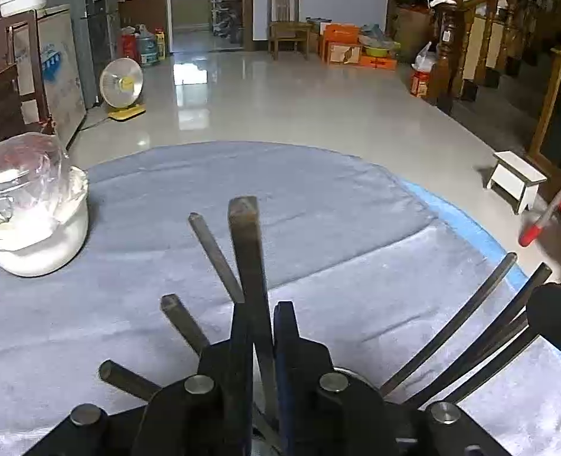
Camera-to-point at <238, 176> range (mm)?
597 mm.
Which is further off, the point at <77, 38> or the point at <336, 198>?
The point at <77, 38>.
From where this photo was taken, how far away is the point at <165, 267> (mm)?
427 mm.
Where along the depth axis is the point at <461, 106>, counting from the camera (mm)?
2584 mm.
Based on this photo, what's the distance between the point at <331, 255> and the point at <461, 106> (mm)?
2754 mm.
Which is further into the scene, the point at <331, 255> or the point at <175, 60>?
The point at <175, 60>.
